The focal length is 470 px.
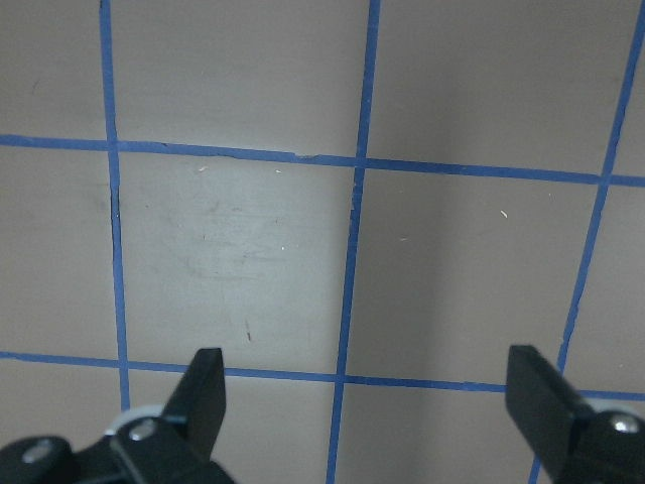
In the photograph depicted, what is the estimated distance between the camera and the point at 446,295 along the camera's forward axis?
0.495 meters

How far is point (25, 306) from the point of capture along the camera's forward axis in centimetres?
50.1

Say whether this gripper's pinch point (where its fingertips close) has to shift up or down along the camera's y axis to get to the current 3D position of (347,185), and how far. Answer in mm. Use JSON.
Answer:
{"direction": "up", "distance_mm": 93}

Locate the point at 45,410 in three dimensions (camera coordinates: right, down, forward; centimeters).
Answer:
(-32.6, 19.5, 53.7)

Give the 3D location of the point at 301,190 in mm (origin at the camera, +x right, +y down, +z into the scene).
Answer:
(-28, -50, 465)

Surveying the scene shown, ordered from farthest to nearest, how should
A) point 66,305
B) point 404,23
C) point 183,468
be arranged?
point 66,305 > point 404,23 > point 183,468

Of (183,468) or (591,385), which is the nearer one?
(183,468)

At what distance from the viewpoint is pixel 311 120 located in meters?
0.446

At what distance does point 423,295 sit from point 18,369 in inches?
17.87

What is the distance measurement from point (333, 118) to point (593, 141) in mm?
250

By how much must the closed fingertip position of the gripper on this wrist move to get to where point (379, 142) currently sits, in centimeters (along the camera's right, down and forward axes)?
(3.5, -13.3, 29.3)

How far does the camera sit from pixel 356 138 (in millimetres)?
451

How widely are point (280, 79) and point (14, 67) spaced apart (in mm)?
247

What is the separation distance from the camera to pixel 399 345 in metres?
0.511

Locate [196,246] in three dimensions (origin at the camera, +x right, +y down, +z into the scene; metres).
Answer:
(-0.138, 0.006, 0.482)

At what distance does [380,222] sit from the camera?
473mm

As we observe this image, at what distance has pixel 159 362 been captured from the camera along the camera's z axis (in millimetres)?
519

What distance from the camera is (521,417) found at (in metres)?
0.132

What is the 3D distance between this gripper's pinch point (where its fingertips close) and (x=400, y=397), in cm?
40.0

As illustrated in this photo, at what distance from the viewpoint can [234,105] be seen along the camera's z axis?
0.443 metres

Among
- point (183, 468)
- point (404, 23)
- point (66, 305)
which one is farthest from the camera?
point (66, 305)

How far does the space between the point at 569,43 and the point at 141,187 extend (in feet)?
1.392

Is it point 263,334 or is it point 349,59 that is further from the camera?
point 263,334

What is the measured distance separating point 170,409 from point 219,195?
14.74 inches

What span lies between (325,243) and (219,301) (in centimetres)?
12.9

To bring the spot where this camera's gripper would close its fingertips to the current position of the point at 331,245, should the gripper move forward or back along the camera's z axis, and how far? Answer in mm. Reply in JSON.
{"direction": "forward", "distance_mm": 321}
